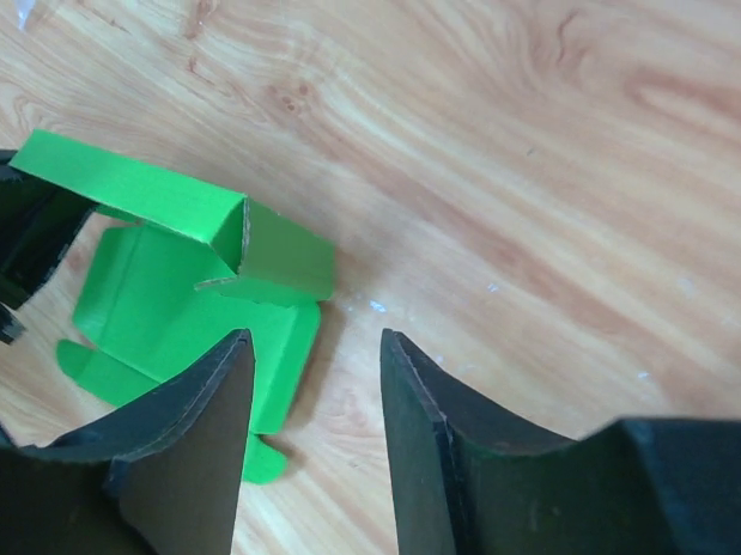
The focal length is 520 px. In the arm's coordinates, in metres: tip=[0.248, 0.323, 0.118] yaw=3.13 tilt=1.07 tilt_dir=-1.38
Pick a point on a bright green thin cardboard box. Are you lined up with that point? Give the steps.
Bright green thin cardboard box: at (153, 313)
Going straight down, the gripper lands at: (381, 354)
Error right in the picture ≈ -0.126 m
Error up in the picture ≈ 0.024 m
Picture right, in the arm's axes = (cos(yaw), sin(yaw)) = (cos(3.13), sin(3.13)) = (-1.000, 0.012)
Picture up, in the arm's axes = (-sin(yaw), cos(yaw)) = (-0.012, -1.000)
Move = error right * picture right + error up * picture up = -0.126 * (-1.000, 0.012) + 0.024 * (-0.012, -1.000) = (0.126, -0.026) m
New position = tip + move = (0.248, 0.323) + (0.126, -0.026) = (0.374, 0.297) m
Distance to move = sqrt(0.126^2 + (-0.026)^2) = 0.129 m
Lined up (within 0.02 m)? 0.129 >= 0.02, so no
